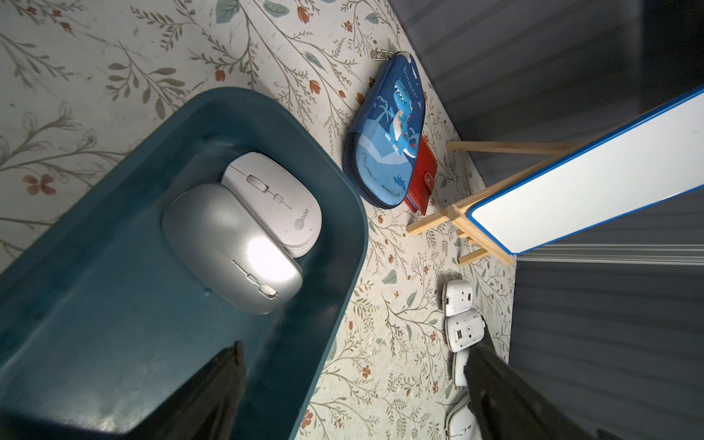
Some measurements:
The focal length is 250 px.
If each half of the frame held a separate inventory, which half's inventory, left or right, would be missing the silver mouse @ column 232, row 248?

Right

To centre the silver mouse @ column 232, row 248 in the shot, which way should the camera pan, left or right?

Left

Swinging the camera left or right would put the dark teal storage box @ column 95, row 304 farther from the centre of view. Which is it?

Right

